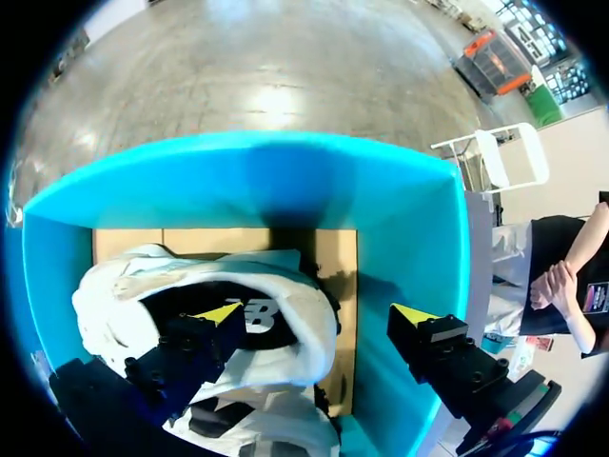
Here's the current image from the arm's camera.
Depth to the spot at <263, 199>, please. Answer in inches. Digits only.
4.3
How far into the scene is the box wall near <247, 182>, counting from the camera, in inches? Digits only.
3.3
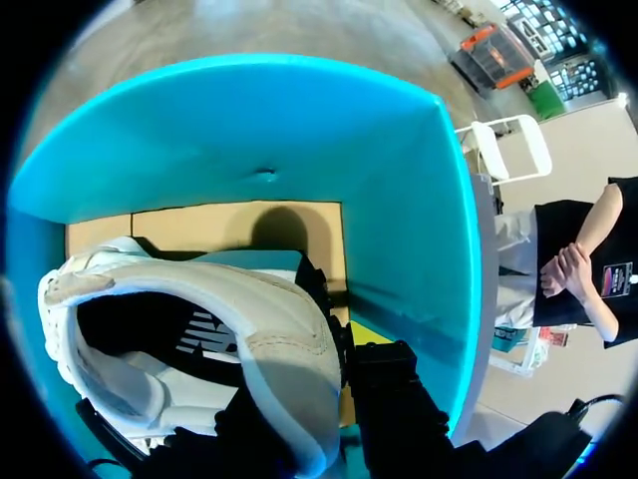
Depth to the spot at <451, 337>, please. Answer in inches. Digits only.
3.2
How far into the scene is the spot at <375, 85>, counting from the camera, in inches? Digits only.
2.5
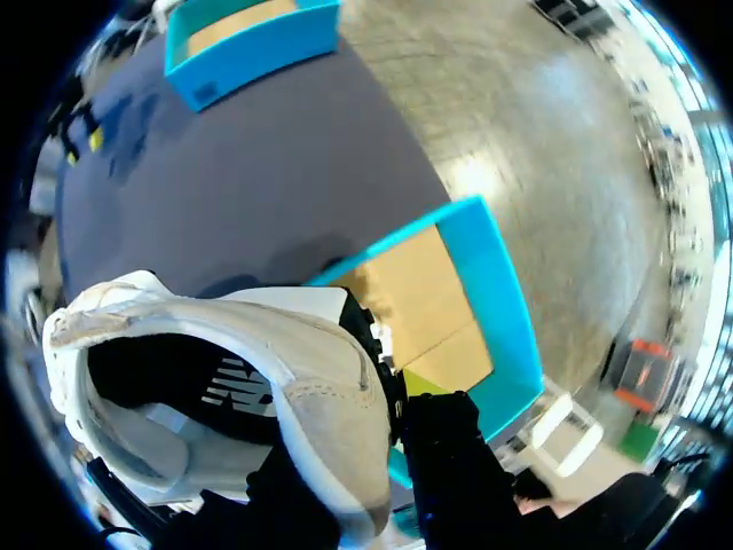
Depth to the spot at <513, 211>, please. Answer in inches. Digits only.
54.1
How far into the scene is the spot at <507, 112>, counting from the camera, in inches? Digits only.
51.0
